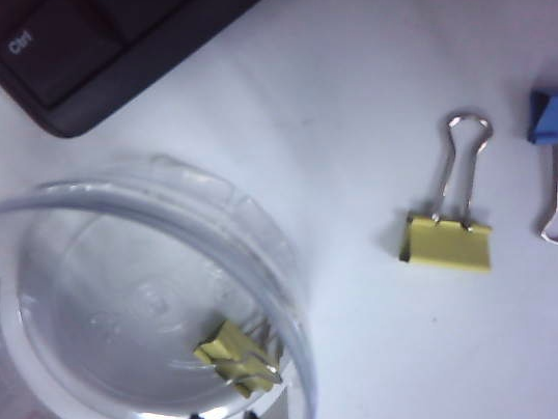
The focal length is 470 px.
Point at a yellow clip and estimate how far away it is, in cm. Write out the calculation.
Location: (239, 359)
Opposite edges: (226, 379), (256, 344)
Size in the image = sqrt((256 - 226)^2 + (379 - 344)^2) = 46 px
Actual size ≈ 1.6 cm
Distance from the camera = focal length * actual size / size in the image = 470 * 1.6 / 46 = 16.3 cm
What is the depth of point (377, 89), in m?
0.144
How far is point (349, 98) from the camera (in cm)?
14.5
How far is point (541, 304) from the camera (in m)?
0.161
